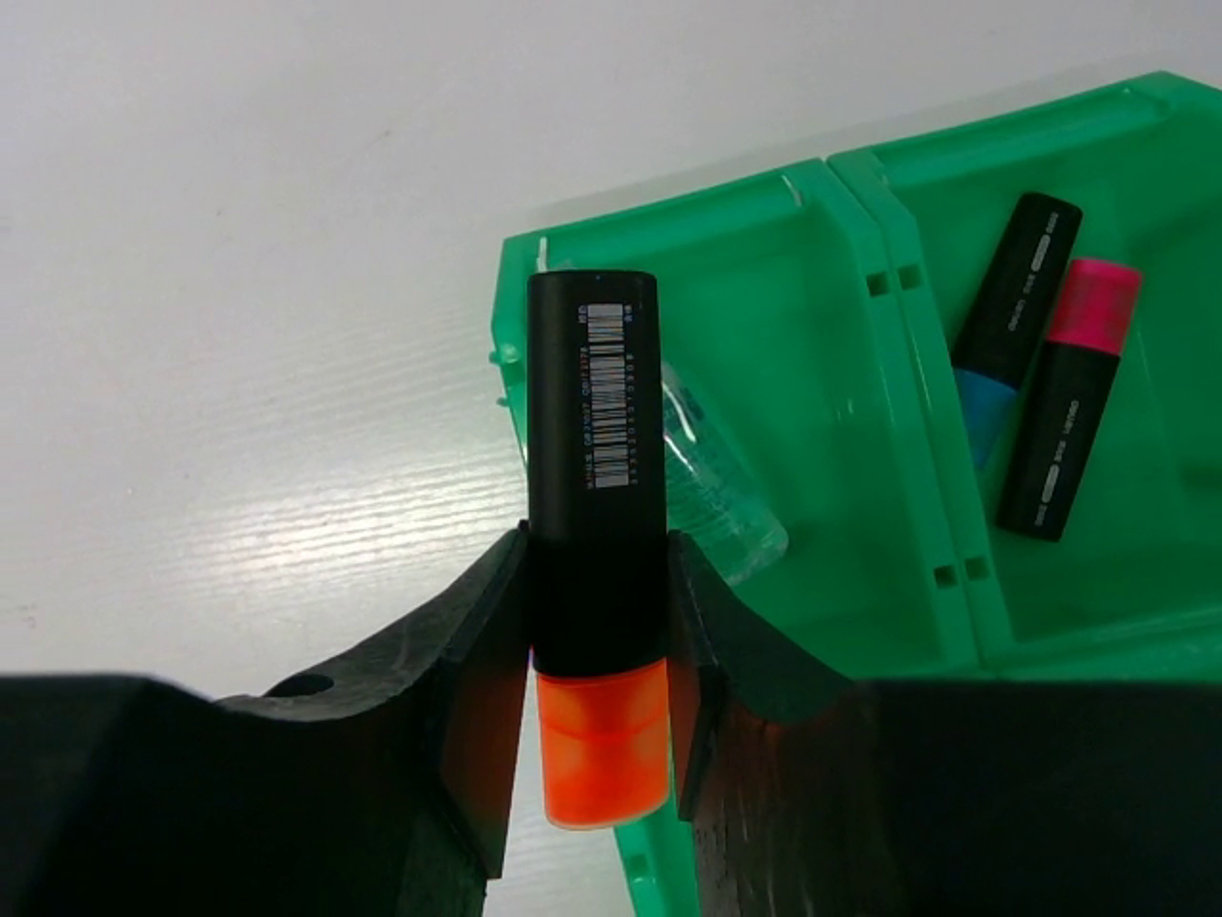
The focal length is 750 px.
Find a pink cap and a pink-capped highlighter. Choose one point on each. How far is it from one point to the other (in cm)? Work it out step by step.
Pink cap: pixel (1093, 316), depth ≈ 27.4 cm
Pink-capped highlighter: pixel (1079, 354), depth ≈ 27.4 cm
Difference in the image plane ≈ 1.5 cm
Depth difference = 27.4 − 27.4 = 0.0 cm
Total distance = √(difference in the image plane² + depth difference²) = √(1.5² + 0.0²) = 1.5 cm
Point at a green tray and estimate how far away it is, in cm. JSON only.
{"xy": [816, 281], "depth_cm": 27.4}
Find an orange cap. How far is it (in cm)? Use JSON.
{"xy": [604, 726], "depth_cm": 14.0}
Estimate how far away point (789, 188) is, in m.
0.259
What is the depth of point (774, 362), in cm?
29.8
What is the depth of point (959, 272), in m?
0.291
